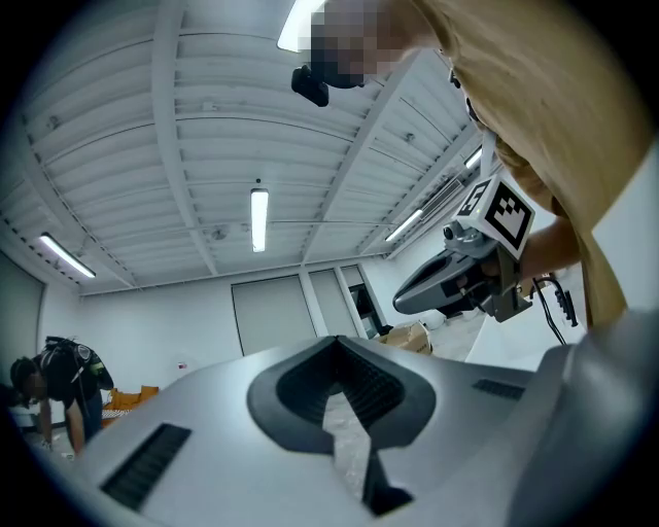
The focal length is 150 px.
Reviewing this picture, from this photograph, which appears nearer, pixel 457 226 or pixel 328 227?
pixel 457 226

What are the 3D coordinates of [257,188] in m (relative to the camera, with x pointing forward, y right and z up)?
(1.436, -0.779, 0.757)

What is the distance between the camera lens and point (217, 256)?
2.502 meters

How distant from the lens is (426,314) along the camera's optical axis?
3727mm

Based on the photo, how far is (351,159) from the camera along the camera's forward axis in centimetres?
166.5

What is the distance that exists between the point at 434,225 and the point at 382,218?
1748mm

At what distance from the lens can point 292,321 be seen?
3.191 m

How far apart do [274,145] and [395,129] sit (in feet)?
4.902

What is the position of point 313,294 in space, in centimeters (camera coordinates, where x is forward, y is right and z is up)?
(357.0, -45.7, -77.7)

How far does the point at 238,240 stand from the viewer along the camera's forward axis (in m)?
2.379

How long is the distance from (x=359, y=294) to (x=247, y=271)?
2988 millimetres

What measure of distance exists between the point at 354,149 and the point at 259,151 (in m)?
1.060

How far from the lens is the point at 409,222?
10.702 feet

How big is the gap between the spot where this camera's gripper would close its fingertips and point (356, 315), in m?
3.892

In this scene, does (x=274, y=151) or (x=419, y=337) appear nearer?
(x=274, y=151)

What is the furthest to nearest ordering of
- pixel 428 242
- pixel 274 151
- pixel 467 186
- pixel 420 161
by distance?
pixel 428 242
pixel 467 186
pixel 420 161
pixel 274 151

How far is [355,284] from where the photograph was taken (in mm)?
4385

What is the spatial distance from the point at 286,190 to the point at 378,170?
1388mm

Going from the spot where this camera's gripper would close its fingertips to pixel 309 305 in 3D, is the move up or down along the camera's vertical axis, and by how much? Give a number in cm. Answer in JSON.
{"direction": "down", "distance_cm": 93.5}

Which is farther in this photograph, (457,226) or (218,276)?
(218,276)

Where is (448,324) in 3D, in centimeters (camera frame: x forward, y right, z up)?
(321.7, 288.1, -158.0)

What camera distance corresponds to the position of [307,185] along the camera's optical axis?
1.985 metres

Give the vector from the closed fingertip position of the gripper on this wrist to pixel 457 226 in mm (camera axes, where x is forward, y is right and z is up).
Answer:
(57, 152, 98)

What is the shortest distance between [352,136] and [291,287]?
10.299 feet

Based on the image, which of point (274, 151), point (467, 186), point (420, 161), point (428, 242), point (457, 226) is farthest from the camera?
point (428, 242)

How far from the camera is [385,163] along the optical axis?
201.9 cm

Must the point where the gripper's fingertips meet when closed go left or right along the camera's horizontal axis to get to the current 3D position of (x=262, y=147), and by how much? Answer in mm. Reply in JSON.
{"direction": "left", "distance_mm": 734}
